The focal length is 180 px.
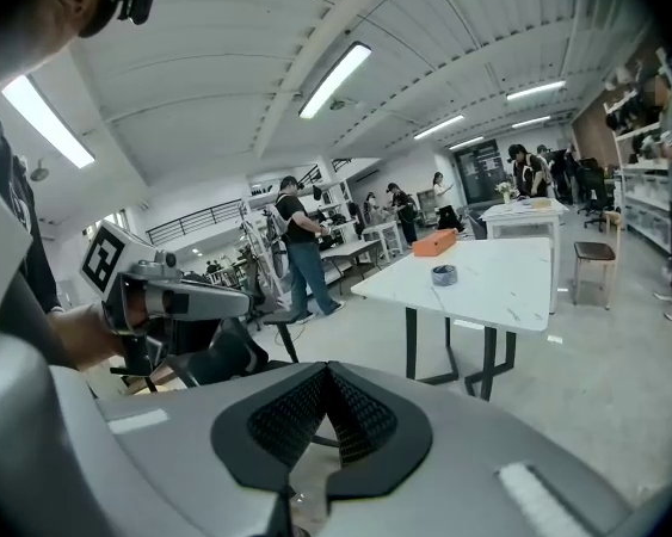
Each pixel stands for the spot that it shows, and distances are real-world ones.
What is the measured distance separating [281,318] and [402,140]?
5.76 meters

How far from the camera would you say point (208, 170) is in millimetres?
2547

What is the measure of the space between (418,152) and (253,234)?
5138 mm

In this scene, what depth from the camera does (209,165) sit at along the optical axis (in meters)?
2.54

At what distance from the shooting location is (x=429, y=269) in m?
0.74

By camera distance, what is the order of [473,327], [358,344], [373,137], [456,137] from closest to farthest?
[473,327] < [358,344] < [373,137] < [456,137]

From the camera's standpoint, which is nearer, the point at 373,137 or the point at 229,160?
the point at 229,160

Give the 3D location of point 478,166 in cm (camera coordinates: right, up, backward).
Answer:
(450.8, 325.4, -447.7)

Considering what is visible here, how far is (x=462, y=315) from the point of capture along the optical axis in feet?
1.28

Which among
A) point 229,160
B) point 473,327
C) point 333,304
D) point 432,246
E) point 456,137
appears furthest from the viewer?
point 456,137

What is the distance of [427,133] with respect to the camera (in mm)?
3284

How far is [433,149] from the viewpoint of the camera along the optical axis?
4462 mm

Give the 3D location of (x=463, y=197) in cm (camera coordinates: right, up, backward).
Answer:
(439.5, 246.0, -530.2)

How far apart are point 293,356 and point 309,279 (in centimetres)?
124.1

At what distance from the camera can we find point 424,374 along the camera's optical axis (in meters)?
1.00

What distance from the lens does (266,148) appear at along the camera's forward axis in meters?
2.97

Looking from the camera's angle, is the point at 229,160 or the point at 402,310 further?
the point at 229,160

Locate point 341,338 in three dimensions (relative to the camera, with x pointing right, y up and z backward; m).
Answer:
(0.060, -0.680, -1.686)

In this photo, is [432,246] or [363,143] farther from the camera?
[363,143]

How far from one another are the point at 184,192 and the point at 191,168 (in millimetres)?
4770

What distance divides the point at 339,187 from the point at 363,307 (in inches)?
108.76

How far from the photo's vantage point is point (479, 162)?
440.4 centimetres

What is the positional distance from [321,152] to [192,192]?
18.612ft
